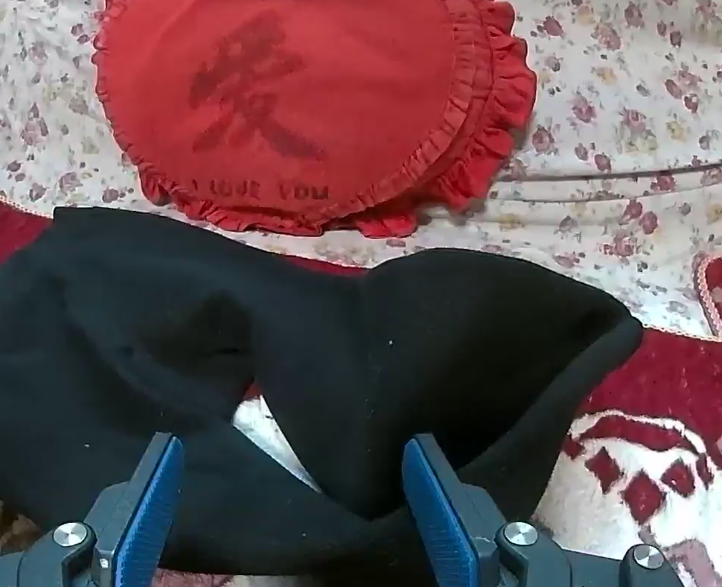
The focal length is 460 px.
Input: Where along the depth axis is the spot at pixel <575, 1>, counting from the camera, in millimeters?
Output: 405 millimeters
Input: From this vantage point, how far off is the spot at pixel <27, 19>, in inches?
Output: 18.5 inches
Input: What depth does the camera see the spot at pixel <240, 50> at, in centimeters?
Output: 33.6 centimeters
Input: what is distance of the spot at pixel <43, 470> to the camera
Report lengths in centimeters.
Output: 17.0 centimeters
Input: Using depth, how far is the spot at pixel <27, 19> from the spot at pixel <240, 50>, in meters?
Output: 0.472 meters
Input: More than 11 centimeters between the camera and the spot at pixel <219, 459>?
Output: yes
